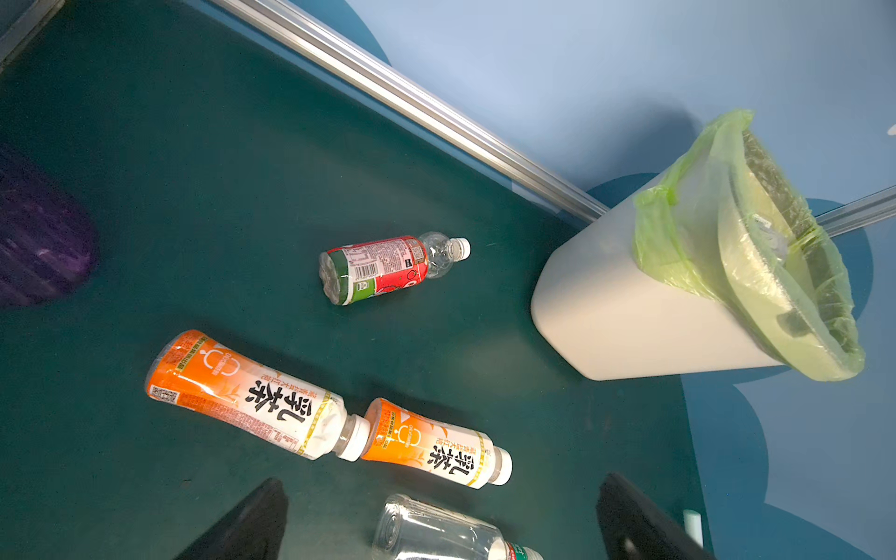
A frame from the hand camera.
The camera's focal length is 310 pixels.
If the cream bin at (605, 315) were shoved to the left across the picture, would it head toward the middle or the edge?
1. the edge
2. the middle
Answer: 2. the middle
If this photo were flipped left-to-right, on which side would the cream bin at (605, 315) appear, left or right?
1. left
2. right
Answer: 1. left
